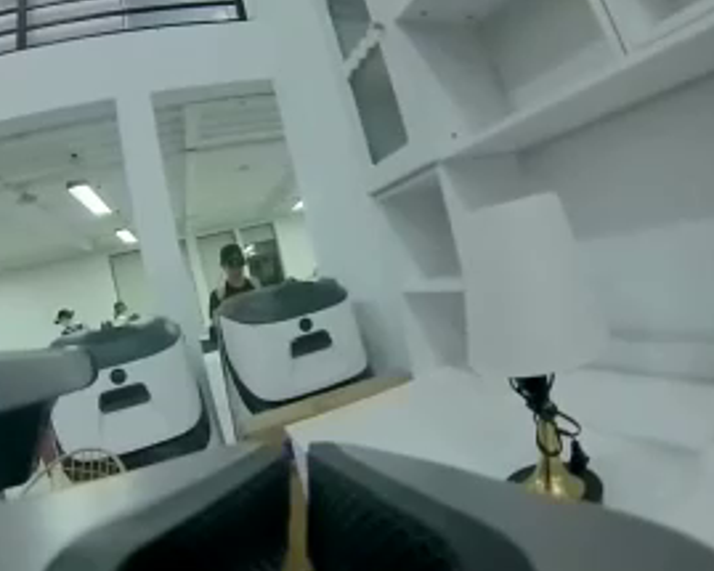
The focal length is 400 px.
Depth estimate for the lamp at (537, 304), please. 0.39 meters.
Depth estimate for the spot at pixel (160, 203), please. 2.02 meters.
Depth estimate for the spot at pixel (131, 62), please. 1.94 meters.
